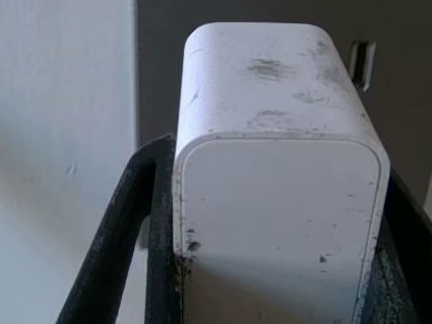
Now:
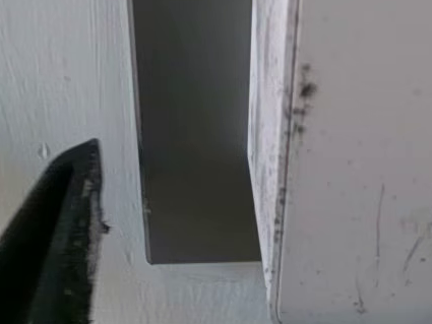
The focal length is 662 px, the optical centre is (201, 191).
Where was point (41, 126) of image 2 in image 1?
[72, 153]
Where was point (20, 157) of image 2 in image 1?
[56, 173]
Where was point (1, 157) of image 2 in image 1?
[43, 173]
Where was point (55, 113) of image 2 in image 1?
[82, 145]
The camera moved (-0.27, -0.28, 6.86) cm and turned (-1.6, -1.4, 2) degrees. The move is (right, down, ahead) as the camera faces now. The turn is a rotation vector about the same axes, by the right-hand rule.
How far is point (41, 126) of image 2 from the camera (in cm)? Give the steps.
In image 1: (72, 153)
Lens distortion: small
Corrected for the turn = (72, 153) rotated by (1.6, 1.4, -2) degrees = (87, 139)
Shift in x = 87 - 41 = 46 px
Pixels from centre = 87 - 201 = -114 px
Depth = (focal length × move right - pixels from centre × move ahead) / shift = (662 × (-0.27) - (-114) × 6.86) / 46 = (-178.74 - (-782.04)) / 46 = 603.3 / 46 = 13.1 cm
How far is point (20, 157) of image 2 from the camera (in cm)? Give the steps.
In image 1: (56, 173)
Lens distortion: small
Corrected for the turn = (56, 173) rotated by (1.6, 1.4, -2) degrees = (72, 159)
Shift in x = 72 - 20 = 52 px
Pixels from centre = 72 - 201 = -129 px
Depth = (focal length × move right - pixels from centre × move ahead) / shift = (662 × (-0.27) - (-129) × 6.86) / 52 = (-178.74 - (-884.94)) / 52 = 706.2 / 52 = 13.6 cm
